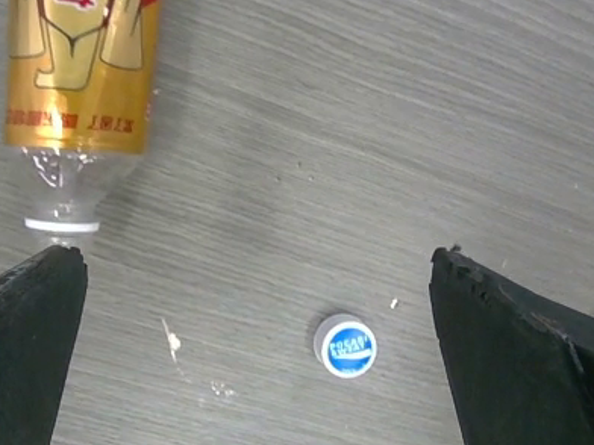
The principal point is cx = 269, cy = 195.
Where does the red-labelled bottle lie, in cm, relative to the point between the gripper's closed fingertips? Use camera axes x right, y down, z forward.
(-6.8, -8.8, 7.4)

